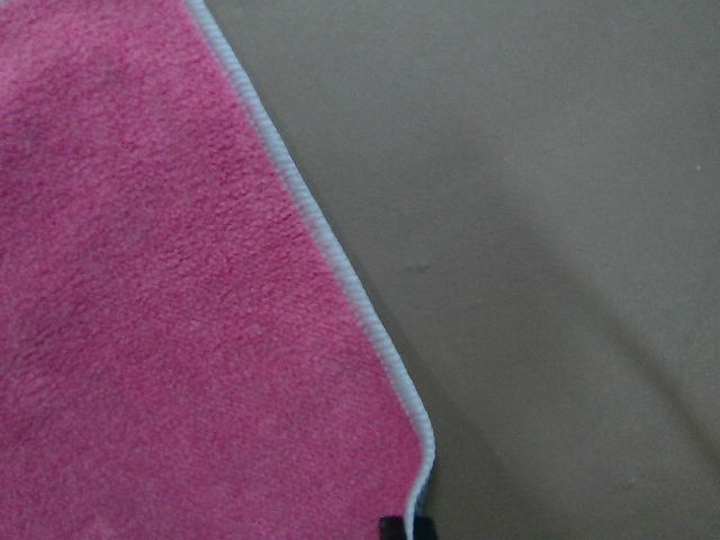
what depth is the surface at [343, 497] at Answer: 16.3 centimeters
So how far away from us is the surface at [183, 185] in this picture? Answer: 17.0 centimeters
From this vantage point, how far off is the surface at [461, 420]? Answer: 16.3 centimeters
